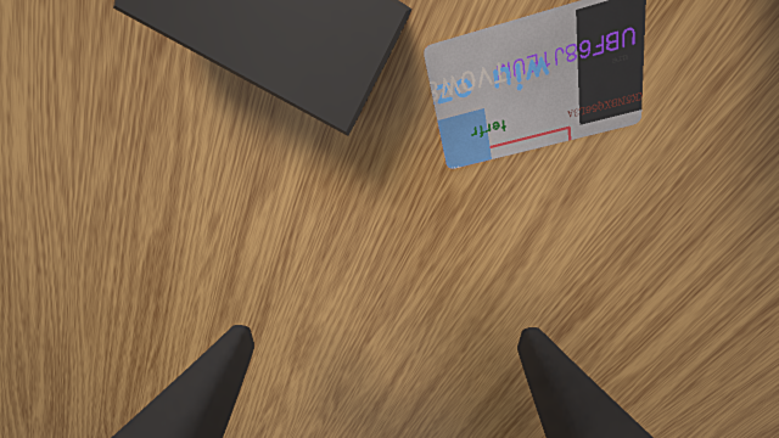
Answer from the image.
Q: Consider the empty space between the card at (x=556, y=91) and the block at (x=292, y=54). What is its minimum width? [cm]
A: 1.1
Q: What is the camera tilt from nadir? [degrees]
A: 26
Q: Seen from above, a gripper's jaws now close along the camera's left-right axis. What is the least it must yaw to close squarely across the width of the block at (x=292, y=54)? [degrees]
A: 64
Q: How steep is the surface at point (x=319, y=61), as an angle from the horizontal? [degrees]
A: 0
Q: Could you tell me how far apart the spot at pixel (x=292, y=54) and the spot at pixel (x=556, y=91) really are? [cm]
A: 10.9
